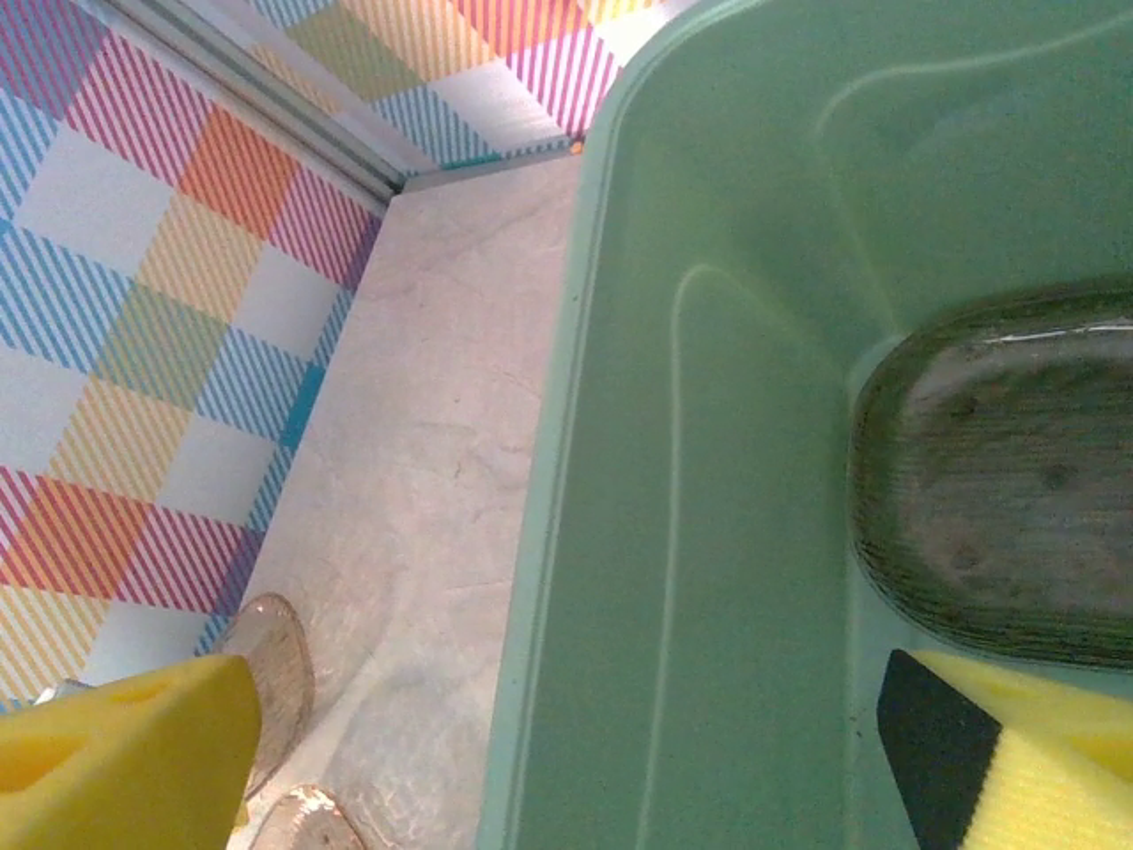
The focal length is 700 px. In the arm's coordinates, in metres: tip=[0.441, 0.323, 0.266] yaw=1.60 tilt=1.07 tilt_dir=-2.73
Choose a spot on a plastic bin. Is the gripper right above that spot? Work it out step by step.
Plastic bin: pixel (816, 172)
Spot straight below the gripper: (927, 755)
Gap right in the image ≈ 0.030 m (measured parallel to the ground, though from here the point appears left of the landing spot)
Gap up in the image ≈ 0.181 m
Image right, in the arm's axes = (cos(yaw), sin(yaw)) = (cos(1.60), sin(1.60)) = (-0.029, 1.000)
Image up, in the arm's axes = (-sin(yaw), cos(yaw)) = (-1.000, -0.029)
Move = gap right × image right + gap up × image up = 0.030 × (-0.029, 1.000) + 0.181 × (-1.000, -0.029) = (-0.182, 0.025) m
Goal = tip + move = (0.441, 0.323) + (-0.182, 0.025) = (0.259, 0.348) m
Length of the move = √((-0.182)² + 0.025²) = 0.184 m
Lined up (within 0.02 m)? 0.184 ≥ 0.02, so no
